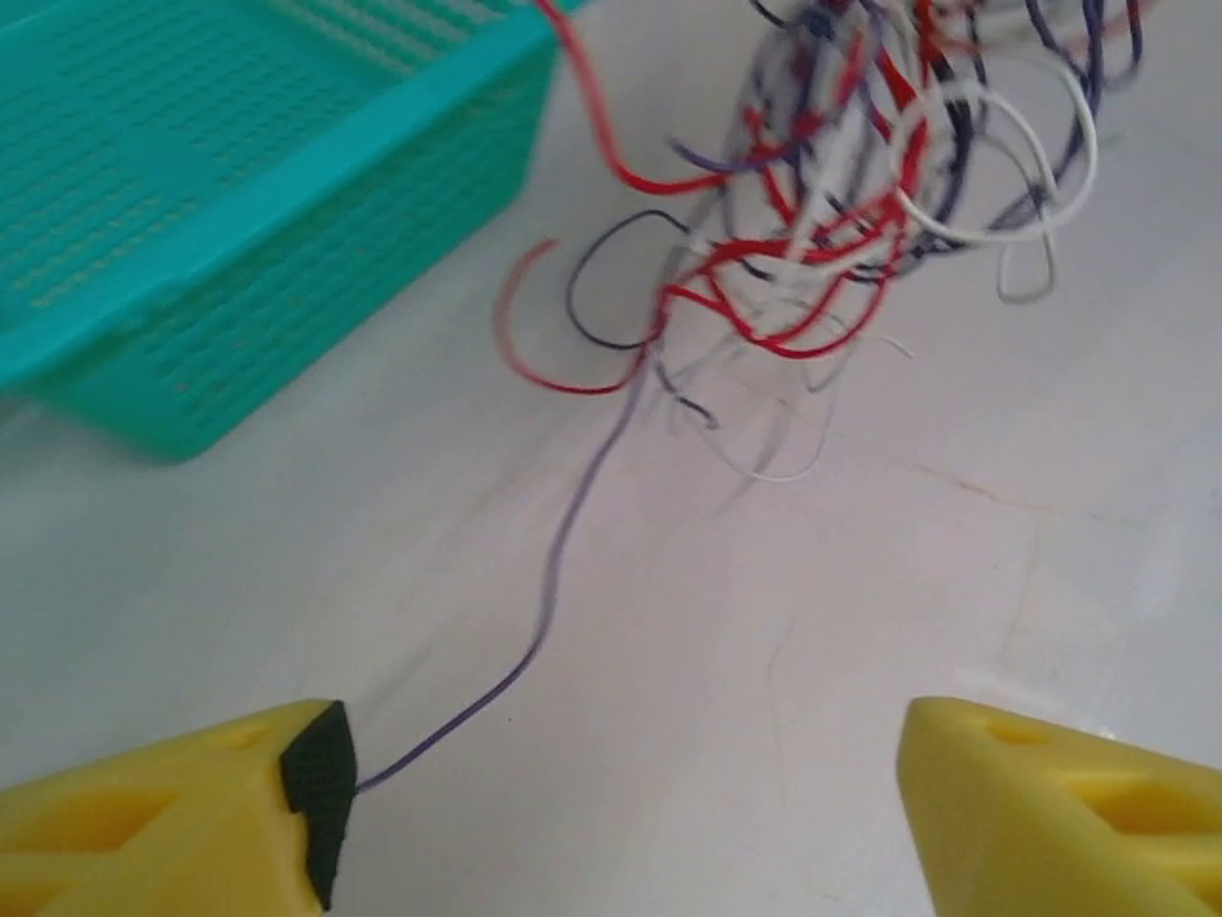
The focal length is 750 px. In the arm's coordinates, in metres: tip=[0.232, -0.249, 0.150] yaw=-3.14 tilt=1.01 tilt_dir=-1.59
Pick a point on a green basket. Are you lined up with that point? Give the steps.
Green basket: pixel (197, 243)
Spot straight below the gripper: (612, 840)
Gap right in the image: about -0.100 m
Gap up in the image: about 0.118 m
Image right, in the arm's axes = (cos(yaw), sin(yaw)) = (cos(-3.14), sin(-3.14)) = (-1.000, -0.002)
Image up, in the arm's axes = (-sin(yaw), cos(yaw)) = (0.002, -1.000)
Move = gap right * image right + gap up * image up = -0.100 * (-1.000, -0.002) + 0.118 * (0.002, -1.000) = (0.100, -0.118) m
New position = tip + move = (0.232, -0.249) + (0.100, -0.118) = (0.332, -0.367) m
Distance to move = sqrt(0.100^2 + (-0.118)^2) = 0.155 m
Lined up (within 0.02 m)? 0.155 >= 0.02, so no
